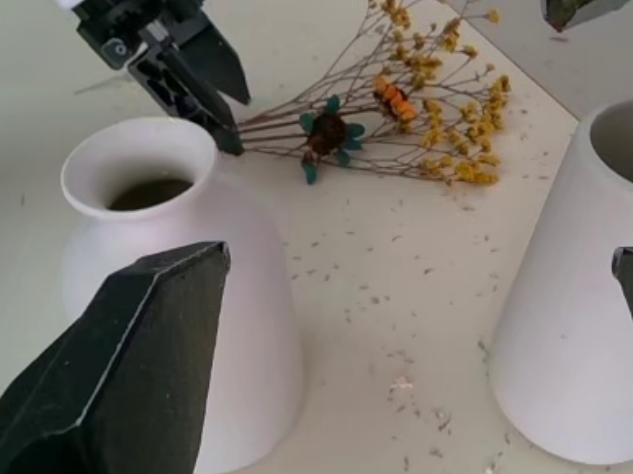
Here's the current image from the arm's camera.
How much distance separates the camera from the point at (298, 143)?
425mm
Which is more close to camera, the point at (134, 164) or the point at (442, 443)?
The point at (134, 164)
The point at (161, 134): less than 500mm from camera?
Yes
